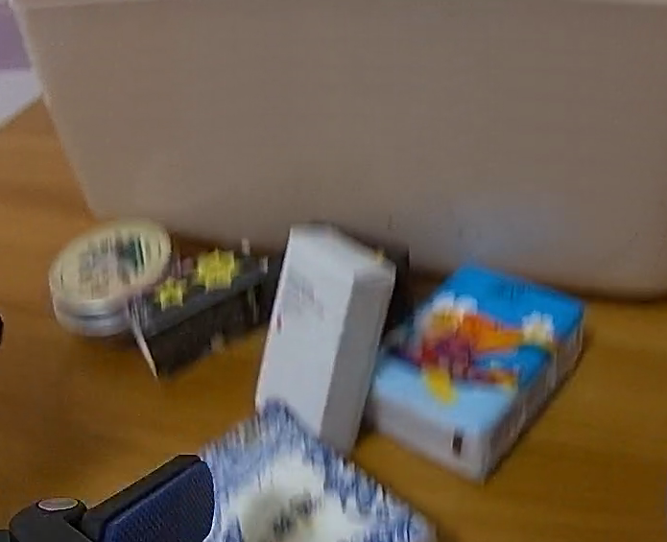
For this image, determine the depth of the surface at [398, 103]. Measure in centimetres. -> 21.8 centimetres
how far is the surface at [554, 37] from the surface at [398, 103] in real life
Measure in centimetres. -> 5.4 centimetres
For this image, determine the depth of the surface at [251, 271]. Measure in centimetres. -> 25.7 centimetres
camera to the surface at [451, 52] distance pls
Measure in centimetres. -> 19.8 centimetres
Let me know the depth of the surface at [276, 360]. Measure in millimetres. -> 217 millimetres
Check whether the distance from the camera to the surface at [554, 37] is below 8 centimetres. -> no
